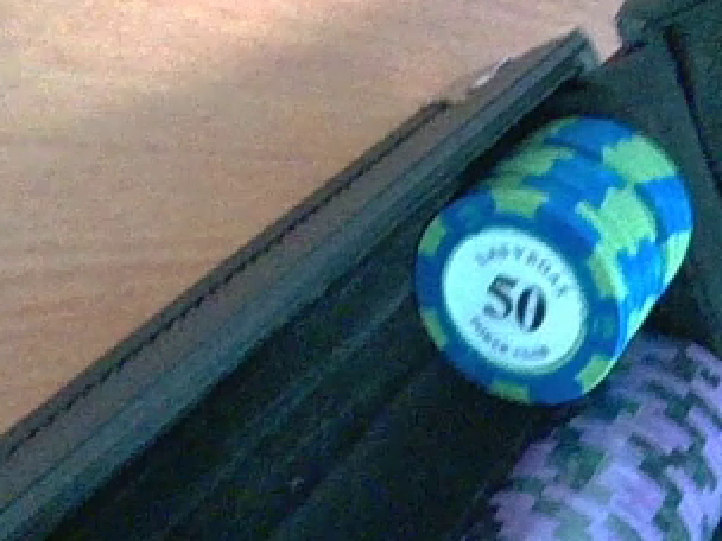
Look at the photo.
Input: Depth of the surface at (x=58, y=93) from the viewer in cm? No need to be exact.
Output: Around 14 centimeters.
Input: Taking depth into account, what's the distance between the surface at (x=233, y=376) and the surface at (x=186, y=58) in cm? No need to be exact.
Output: I'd say 5 centimeters.
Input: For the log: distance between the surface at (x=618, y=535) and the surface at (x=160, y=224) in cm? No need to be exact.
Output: It's about 9 centimeters.
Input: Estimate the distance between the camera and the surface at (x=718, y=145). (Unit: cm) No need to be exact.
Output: Roughly 18 centimeters from the viewpoint.
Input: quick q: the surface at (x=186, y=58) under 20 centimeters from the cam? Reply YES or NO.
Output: YES
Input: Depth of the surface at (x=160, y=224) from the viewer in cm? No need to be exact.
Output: 14 centimeters, roughly.
